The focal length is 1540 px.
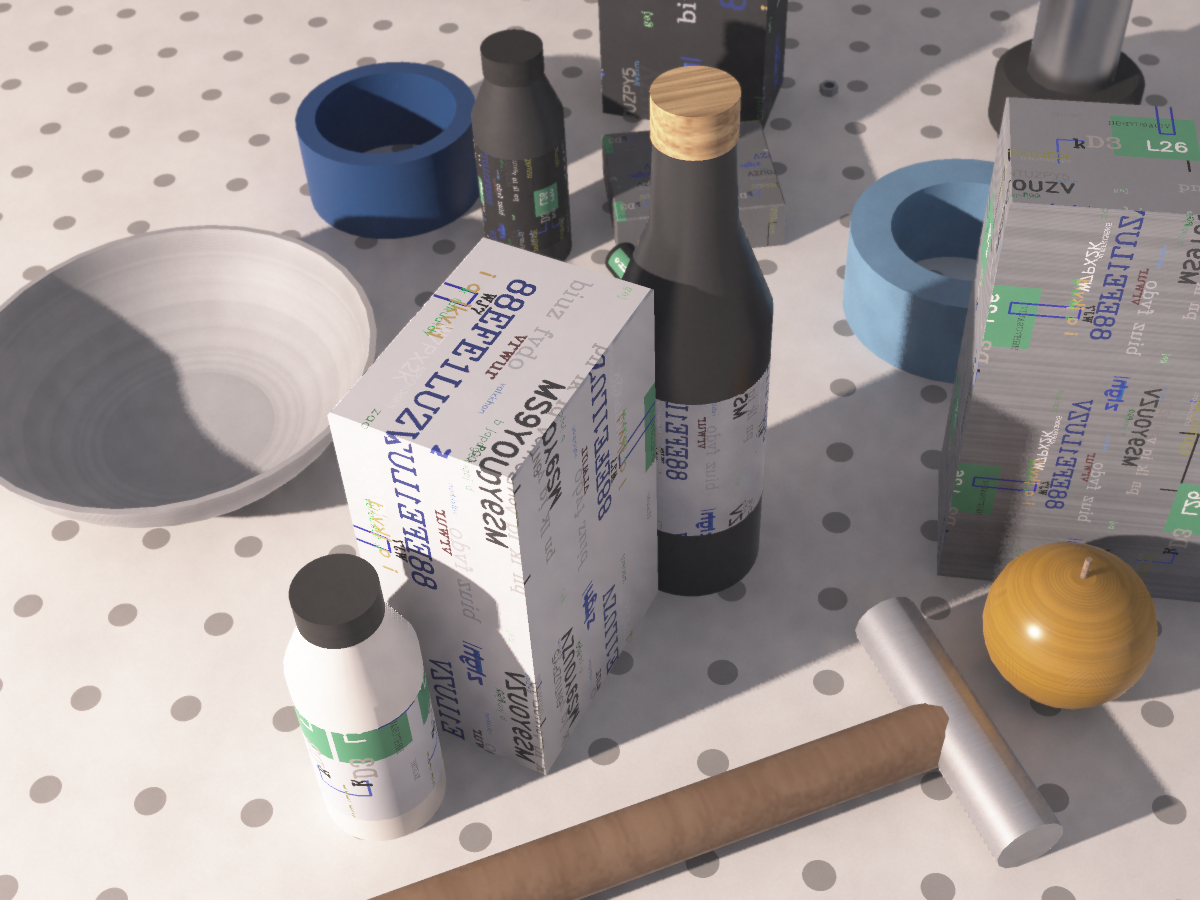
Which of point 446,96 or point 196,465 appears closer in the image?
point 196,465

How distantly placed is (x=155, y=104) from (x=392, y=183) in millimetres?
212

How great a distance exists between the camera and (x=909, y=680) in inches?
23.33

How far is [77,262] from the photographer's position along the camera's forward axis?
0.743 m

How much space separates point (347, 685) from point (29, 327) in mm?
318

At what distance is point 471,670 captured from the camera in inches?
22.26

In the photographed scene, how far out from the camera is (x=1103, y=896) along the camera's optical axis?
0.553 m

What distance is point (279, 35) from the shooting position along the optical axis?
38.25 inches

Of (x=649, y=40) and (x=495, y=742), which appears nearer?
(x=495, y=742)

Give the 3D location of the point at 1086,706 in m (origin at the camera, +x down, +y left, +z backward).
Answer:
(0.098, -0.186, -0.586)

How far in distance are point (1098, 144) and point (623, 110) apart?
0.405 metres

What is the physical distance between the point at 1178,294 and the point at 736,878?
0.260 meters

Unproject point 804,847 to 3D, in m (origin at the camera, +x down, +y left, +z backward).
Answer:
(0.148, -0.076, -0.570)

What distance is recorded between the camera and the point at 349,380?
711 millimetres

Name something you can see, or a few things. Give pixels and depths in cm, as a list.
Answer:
- bottle (521, 148): 74.5 cm

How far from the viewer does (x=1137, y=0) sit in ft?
3.162

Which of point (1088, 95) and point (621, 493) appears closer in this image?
point (621, 493)

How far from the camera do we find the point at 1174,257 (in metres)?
0.517
